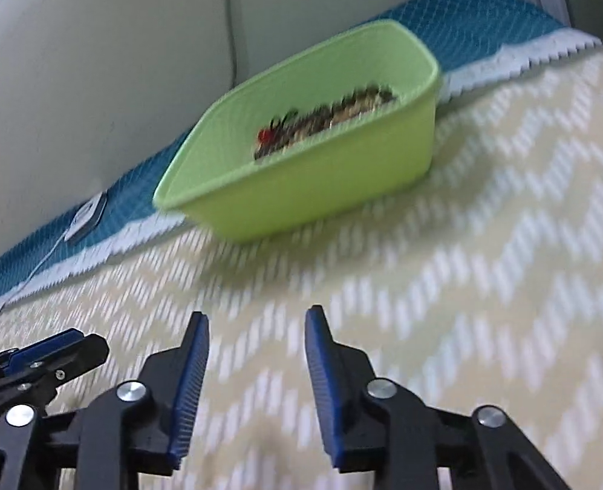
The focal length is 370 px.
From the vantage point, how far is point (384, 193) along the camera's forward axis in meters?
0.184

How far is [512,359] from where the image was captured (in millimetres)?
104

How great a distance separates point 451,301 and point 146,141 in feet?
1.401

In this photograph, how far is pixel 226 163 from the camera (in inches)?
10.60

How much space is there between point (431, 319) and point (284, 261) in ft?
0.284

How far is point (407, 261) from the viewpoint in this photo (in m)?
0.153

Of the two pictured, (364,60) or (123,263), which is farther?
(123,263)

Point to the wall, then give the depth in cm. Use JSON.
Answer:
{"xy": [71, 59], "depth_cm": 34.8}

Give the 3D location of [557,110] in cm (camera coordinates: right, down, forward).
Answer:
(14.4, -7.1, 16.0)

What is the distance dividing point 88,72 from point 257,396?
42.4 centimetres

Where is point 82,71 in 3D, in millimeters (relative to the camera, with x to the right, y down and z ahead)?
(-263, -214, 360)

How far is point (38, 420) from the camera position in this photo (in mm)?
61

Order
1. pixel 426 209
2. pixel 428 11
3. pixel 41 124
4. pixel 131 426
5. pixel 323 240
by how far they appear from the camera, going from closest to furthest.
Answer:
pixel 131 426 → pixel 426 209 → pixel 323 240 → pixel 428 11 → pixel 41 124

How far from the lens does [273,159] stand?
15.5 cm

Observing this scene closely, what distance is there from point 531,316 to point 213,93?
40.3cm

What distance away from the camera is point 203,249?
243mm

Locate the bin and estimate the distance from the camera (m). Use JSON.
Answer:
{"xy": [313, 192], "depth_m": 0.177}

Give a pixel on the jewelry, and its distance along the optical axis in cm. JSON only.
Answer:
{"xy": [325, 120], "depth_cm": 24.1}

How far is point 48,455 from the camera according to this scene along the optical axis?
59 millimetres

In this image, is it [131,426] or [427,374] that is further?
[427,374]
